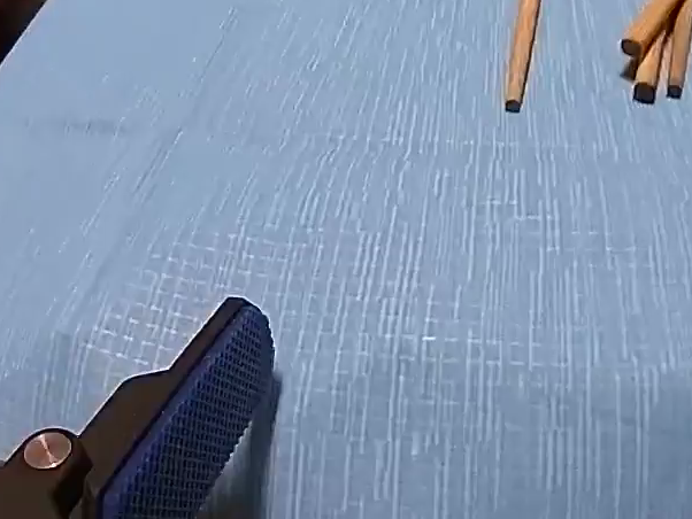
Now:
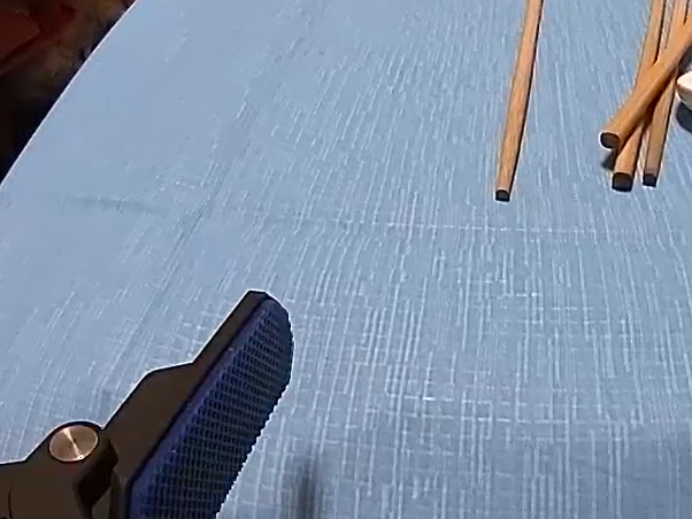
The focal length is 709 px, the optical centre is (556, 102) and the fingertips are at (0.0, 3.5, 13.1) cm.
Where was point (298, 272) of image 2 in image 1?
[282, 194]
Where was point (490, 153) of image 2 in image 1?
[498, 61]
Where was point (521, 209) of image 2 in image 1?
[533, 122]
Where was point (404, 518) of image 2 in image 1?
[401, 478]
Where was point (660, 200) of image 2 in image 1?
[686, 114]
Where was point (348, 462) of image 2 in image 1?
[338, 414]
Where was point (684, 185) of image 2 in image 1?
out of view
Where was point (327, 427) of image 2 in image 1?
[313, 373]
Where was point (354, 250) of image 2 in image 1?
[346, 168]
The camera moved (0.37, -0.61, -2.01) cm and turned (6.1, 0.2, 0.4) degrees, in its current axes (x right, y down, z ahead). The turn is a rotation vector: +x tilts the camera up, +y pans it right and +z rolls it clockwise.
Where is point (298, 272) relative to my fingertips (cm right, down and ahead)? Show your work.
Same point in image 1: (282, 194)
Lens distortion: too large to triangulate
Depth ~ 17.1 cm
Right of the camera ~ -6.7 cm
Down from the camera ~ 4.4 cm
From the fingertips = (right, down, depth) - fingertips = (-6.7, 4.4, 17.1) - (0.0, 3.5, 13.1) = (-6.7, 0.9, 4.0) cm
Would the fingertips close on that exact spot? no
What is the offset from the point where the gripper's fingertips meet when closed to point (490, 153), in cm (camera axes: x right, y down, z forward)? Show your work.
Same point in image 1: (498, 61)
Lens distortion: small
With the camera's turn undone = (498, 61) rotated by (-6.1, -0.2, -0.4) degrees = (496, 137)
Shift in y = 137 - 153 = -16 px
Pixels from centre = 137 - 102 = 35 px
Depth = (focal length * move down - pixels from centre * move ahead) / shift = (709 * (-0.61) - 35 * (-2.01)) / (-16) = (-432.49 - (-70.35)) / (-16) = -362.14 / (-16) = 22.6 cm
Right of the camera = (x - centre x) * depth / focal length = (490 - 556) * 22.6 / 709 = -2.1 cm
Down from the camera = (y - centre y) * depth / focal length = (153 - 102) * 22.6 / 709 = 1.6 cm
From the fingertips = (right, down, depth) - fingertips = (-2.1, 1.6, 22.6) - (0.0, 3.5, 13.1) = (-2.1, -1.9, 9.5) cm
Would the fingertips close on that exact spot? no
